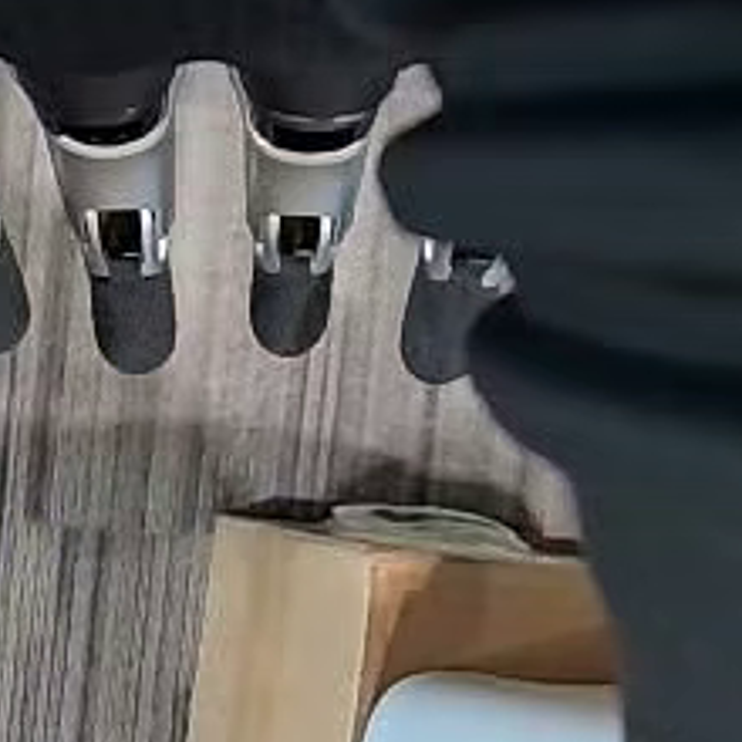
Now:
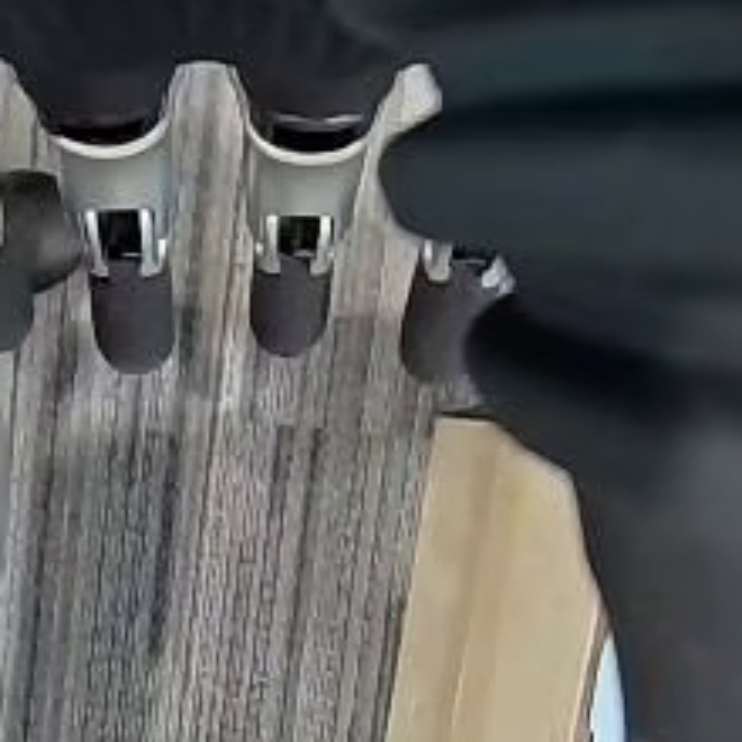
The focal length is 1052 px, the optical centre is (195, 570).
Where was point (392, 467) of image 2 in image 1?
[177, 559]
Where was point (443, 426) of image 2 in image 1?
[222, 525]
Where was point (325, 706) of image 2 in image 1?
out of view
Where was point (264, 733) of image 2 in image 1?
out of view
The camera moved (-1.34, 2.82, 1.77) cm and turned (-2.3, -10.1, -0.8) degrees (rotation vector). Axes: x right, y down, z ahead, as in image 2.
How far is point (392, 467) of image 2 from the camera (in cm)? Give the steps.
Match in image 1: (177, 559)
Lens distortion: small
With the camera's turn undone = (177, 559) rotated by (2.3, 10.1, 0.8) degrees = (364, 517)
Parallax in y = 517 - 467 = 50 px
Pixels from centre = 517 - 570 = -53 px
Depth = (focal length × move down - pixels from centre × move ahead) / parallax = (1052 × 2.82 - (-53) × 1.77) / 50 = (2966.64 - (-93.81)) / 50 = 3060.45 / 50 = 61.2 cm
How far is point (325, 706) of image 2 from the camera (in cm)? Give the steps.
Match in image 1: out of view, so can't triangulate
Depth by eye ≈ 62.4 cm
